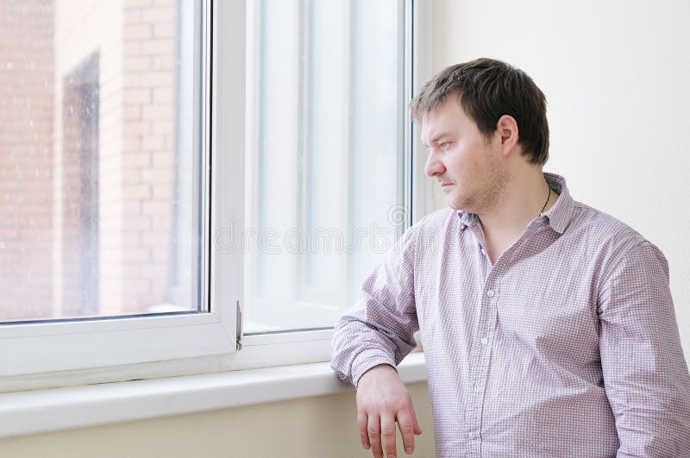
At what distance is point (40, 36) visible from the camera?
134cm

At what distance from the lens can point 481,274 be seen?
54.3 inches

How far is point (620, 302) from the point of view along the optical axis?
1.21 metres

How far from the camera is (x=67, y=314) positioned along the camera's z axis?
1370 millimetres

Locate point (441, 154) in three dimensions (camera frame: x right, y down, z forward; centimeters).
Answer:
(20, -15, 142)

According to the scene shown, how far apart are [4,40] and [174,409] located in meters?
0.75

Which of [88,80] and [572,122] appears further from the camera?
[572,122]

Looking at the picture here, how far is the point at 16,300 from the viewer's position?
4.31 feet

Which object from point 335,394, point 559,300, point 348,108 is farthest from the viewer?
point 348,108

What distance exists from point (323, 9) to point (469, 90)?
0.61 meters

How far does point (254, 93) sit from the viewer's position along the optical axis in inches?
65.9

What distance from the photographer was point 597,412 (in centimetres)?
125

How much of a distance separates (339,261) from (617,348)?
83 centimetres

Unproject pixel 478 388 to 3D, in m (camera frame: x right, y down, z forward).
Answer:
(0.25, 0.30, 1.32)

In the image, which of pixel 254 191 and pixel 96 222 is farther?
pixel 254 191

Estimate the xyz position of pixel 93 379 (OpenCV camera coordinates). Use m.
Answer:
(-0.49, 0.29, 1.35)

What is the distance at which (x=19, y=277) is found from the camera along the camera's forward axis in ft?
4.33

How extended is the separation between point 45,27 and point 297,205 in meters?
0.70

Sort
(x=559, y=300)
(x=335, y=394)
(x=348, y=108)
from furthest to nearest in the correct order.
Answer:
(x=348, y=108), (x=335, y=394), (x=559, y=300)

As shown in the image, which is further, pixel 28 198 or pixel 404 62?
pixel 404 62

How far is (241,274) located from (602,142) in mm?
875

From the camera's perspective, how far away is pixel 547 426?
1.25 meters

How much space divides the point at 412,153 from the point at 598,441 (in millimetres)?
999
